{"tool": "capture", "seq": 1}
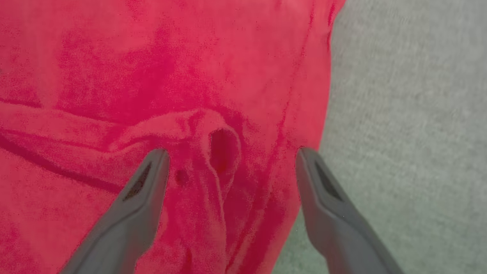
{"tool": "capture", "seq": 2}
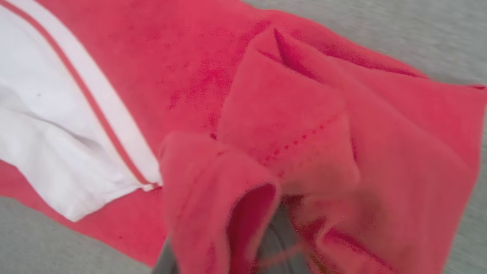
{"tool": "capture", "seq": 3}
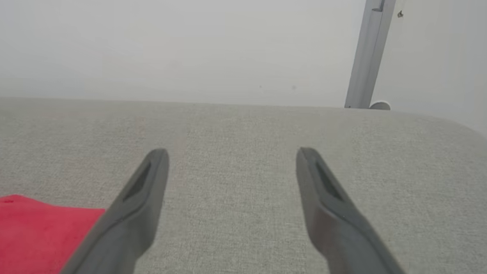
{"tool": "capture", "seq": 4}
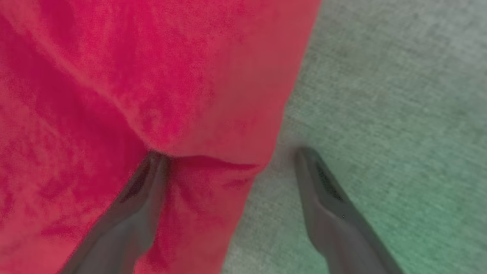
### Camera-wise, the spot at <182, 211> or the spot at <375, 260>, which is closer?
The spot at <375, 260>

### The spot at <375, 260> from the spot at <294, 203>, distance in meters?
0.032m

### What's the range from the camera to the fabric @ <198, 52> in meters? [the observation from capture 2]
0.151m

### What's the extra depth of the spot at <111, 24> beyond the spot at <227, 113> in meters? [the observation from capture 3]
0.134m

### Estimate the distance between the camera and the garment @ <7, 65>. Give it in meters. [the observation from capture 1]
0.141m

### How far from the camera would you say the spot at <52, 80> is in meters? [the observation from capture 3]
0.613m

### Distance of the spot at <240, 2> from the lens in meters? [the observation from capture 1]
0.146m

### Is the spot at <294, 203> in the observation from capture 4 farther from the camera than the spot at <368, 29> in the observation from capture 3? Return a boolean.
False

